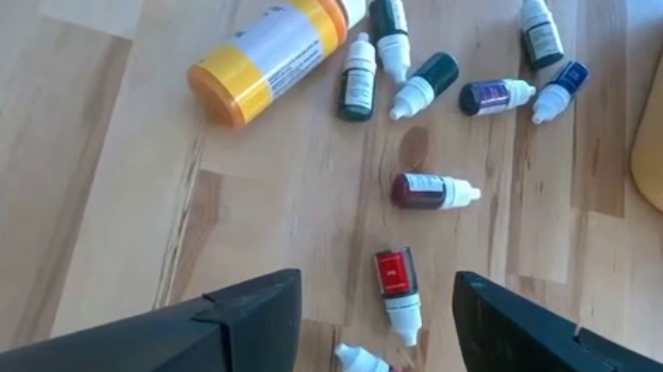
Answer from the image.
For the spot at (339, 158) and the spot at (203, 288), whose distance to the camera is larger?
the spot at (339, 158)

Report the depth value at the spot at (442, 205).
approximately 24.3 cm

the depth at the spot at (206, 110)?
approximately 23.3 cm

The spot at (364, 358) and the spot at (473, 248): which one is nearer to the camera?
the spot at (364, 358)

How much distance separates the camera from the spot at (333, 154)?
approximately 24.7 cm

